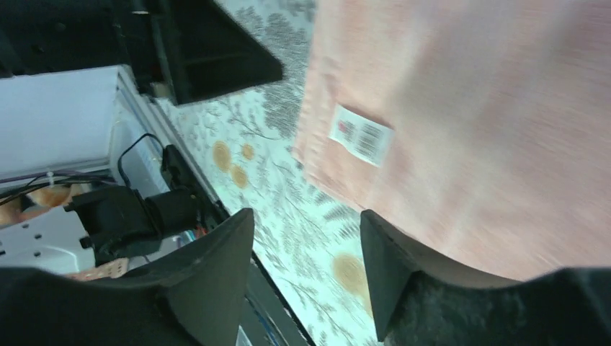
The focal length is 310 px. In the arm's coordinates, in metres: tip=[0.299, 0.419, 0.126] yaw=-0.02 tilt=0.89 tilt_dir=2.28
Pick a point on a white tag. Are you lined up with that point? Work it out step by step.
White tag: at (359, 133)
Spot straight below the gripper: (396, 173)
Error right in the image ~ -0.034 m
Error up in the image ~ 0.025 m
Image right, in the arm's axes = (cos(yaw), sin(yaw)) = (cos(-0.02), sin(-0.02)) = (1.000, -0.020)
Image up, in the arm's axes = (-sin(yaw), cos(yaw)) = (0.020, 1.000)
Move = error right * image right + error up * image up = -0.034 * (1.000, -0.020) + 0.025 * (0.020, 1.000) = (-0.034, 0.026) m
New position = tip + move = (0.299, 0.419) + (-0.034, 0.026) = (0.265, 0.445) m
Length of the move = sqrt((-0.034)**2 + 0.026**2) = 0.043 m
Lined up (within 0.02 m)? 0.043 >= 0.02, so no
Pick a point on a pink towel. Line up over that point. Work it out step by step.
Pink towel: at (476, 73)
Spot straight below the gripper: (396, 173)
Error right in the image ~ 0.044 m
Error up in the image ~ 0.067 m
Image right, in the arm's axes = (cos(yaw), sin(yaw)) = (cos(-0.02), sin(-0.02)) = (1.000, -0.020)
Image up, in the arm's axes = (-sin(yaw), cos(yaw)) = (0.020, 1.000)
Move = error right * image right + error up * image up = 0.044 * (1.000, -0.020) + 0.067 * (0.020, 1.000) = (0.045, 0.066) m
New position = tip + move = (0.299, 0.419) + (0.045, 0.066) = (0.344, 0.485) m
Length of the move = sqrt(0.045**2 + 0.066**2) = 0.080 m
Lined up to begin with (within 0.02 m)? 0.080 >= 0.02, so no
